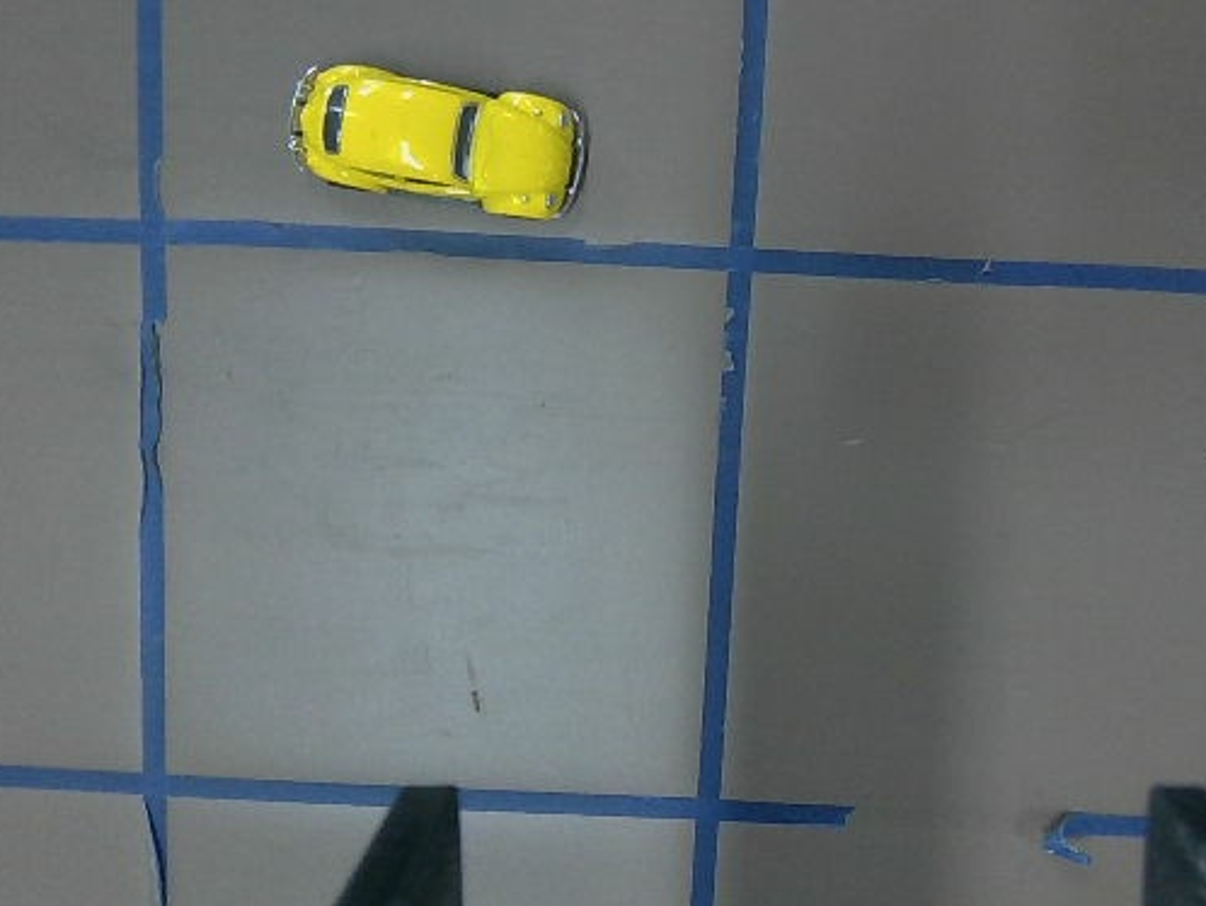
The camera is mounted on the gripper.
Ignore everything else; how wide is the car located at (x=374, y=129)?

To fit around the car located at (x=374, y=129), the fingers should spread 4.2 centimetres.

What is the depth value of the car located at (x=374, y=129)?

The camera sees the car located at (x=374, y=129) at a depth of 41.8 centimetres.

What is the maximum extent of the car located at (x=374, y=129)?

Judging from the image, the car located at (x=374, y=129) is about 11.2 centimetres long.

